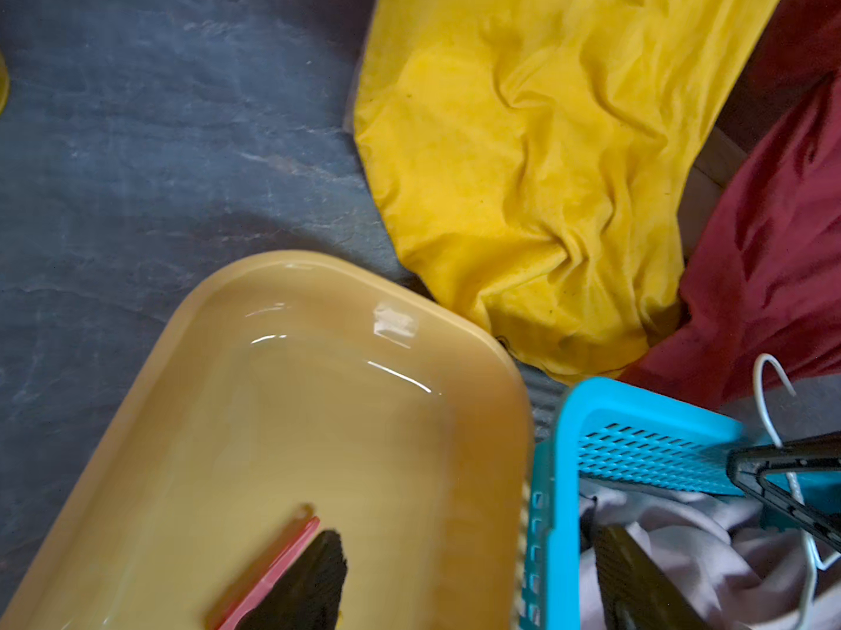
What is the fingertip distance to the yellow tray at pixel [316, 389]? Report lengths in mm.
Around 145 millimetres
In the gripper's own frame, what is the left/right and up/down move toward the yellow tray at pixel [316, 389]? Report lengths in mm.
83 millimetres left, 39 millimetres down
